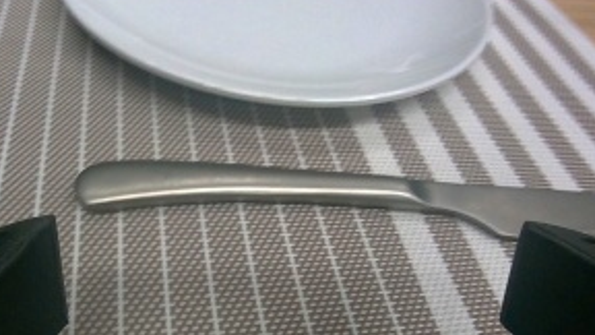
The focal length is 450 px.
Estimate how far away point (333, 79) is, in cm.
18.3
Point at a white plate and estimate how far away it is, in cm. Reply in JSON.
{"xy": [319, 38], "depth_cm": 20.7}
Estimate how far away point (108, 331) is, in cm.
12.0
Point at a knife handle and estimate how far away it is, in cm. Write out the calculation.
Location: (131, 183)
Opposite edges: (77, 186), (416, 186)
Span in the image = 416 - 77 = 339 px
True span ≈ 11.6 cm
Depth = focal length * true span / span in the image = 450 * 11.6 / 339 = 15.4 cm
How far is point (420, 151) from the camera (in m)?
0.172
